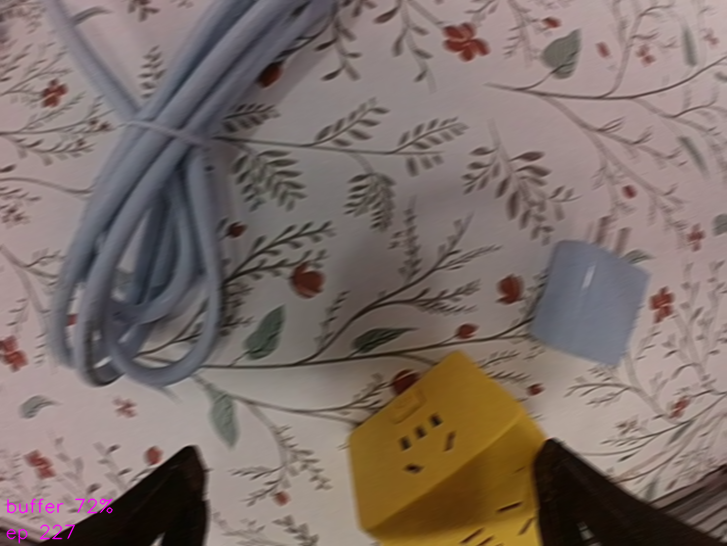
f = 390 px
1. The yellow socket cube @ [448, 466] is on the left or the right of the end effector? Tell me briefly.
From what I can see, right.
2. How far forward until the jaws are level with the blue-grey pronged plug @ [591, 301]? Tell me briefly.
4.9 cm forward.
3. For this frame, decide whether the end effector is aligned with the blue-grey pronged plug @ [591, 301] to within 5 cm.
no
